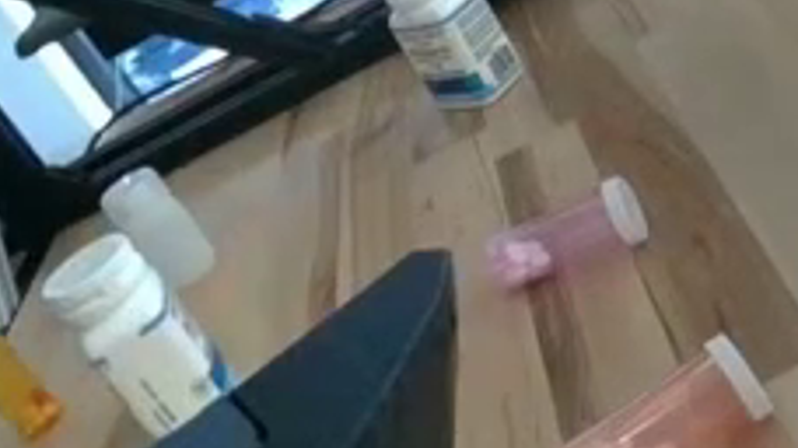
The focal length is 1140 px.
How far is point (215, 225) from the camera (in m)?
0.652
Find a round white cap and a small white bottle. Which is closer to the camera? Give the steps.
Round white cap: pixel (726, 358), depth ≈ 33.7 cm
Small white bottle: pixel (446, 29), depth ≈ 59.3 cm
Depths: 33.7 < 59.3
Answer: round white cap
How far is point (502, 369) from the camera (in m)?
0.409
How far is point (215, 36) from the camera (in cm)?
72.8
